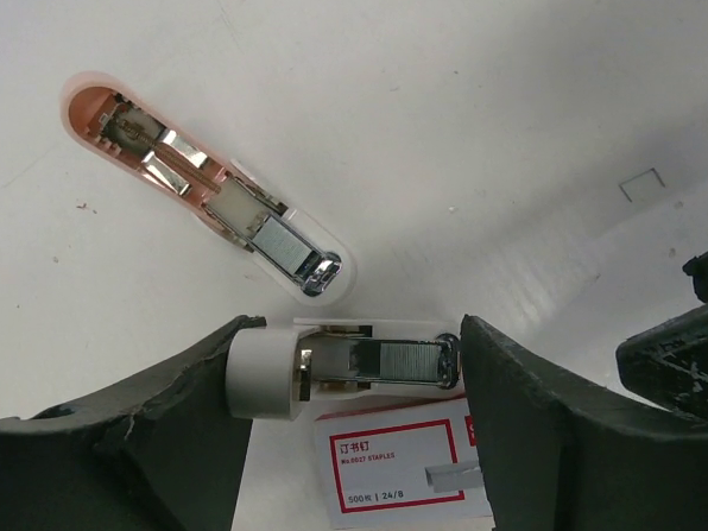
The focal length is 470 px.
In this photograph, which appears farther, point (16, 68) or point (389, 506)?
point (16, 68)

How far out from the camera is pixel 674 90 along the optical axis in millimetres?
160

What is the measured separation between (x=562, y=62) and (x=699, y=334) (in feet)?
0.41

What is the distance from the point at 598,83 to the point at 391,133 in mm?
77

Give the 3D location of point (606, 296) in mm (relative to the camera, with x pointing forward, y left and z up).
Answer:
(159, -88, -11)

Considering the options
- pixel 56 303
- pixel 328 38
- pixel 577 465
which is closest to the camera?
pixel 577 465

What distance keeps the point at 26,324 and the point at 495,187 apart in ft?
0.71

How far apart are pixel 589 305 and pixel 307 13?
0.16m

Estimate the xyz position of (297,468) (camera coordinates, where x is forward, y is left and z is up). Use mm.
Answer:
(179, 22, -79)

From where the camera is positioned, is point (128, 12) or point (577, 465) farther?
point (128, 12)

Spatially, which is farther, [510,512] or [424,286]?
[424,286]

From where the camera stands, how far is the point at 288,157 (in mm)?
193

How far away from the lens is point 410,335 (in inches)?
6.85

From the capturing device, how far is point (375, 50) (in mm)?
188

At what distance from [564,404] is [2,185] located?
0.864ft

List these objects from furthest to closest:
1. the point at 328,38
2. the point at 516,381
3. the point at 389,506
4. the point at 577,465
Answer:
the point at 328,38 → the point at 389,506 → the point at 516,381 → the point at 577,465

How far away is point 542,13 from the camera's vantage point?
0.17 m

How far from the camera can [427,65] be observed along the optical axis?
18.2cm

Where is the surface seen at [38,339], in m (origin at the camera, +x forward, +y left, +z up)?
(0.214, 0.146, -0.034)

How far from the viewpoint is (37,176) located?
0.732 feet

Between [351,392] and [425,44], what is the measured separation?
0.14 m

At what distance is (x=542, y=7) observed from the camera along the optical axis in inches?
6.84

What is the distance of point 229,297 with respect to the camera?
0.634 feet
